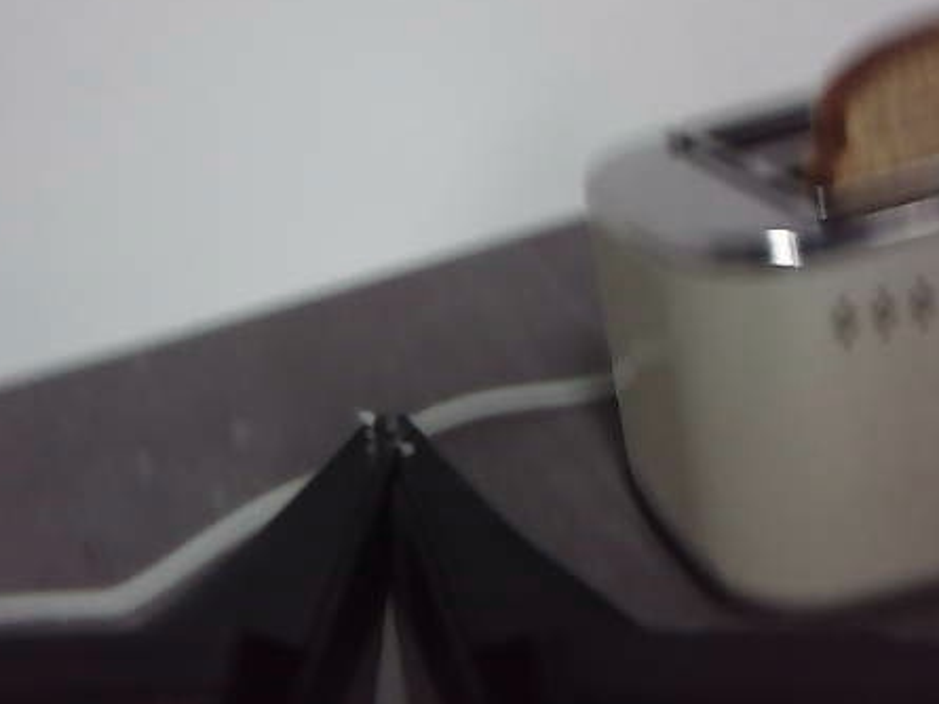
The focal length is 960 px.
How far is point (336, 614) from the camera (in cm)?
8.9
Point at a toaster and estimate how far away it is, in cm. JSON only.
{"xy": [828, 355], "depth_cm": 32.6}
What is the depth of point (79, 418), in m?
0.70
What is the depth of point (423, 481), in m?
0.11
